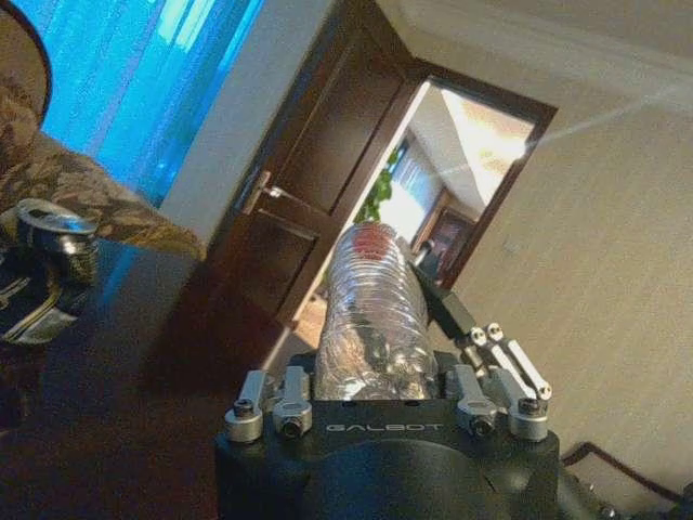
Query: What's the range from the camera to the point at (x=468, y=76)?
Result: 2525 millimetres
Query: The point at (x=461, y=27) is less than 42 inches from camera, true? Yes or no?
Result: no
